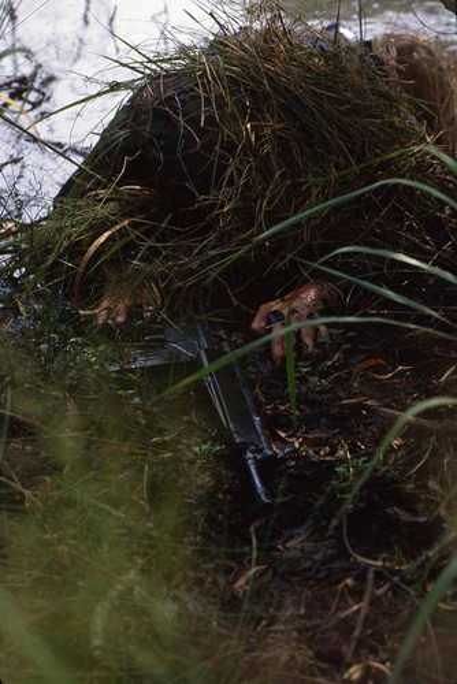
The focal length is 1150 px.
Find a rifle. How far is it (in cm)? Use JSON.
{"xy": [216, 386], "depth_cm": 228.5}
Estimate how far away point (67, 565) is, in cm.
194.0
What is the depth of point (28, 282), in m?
2.646
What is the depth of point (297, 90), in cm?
258.6
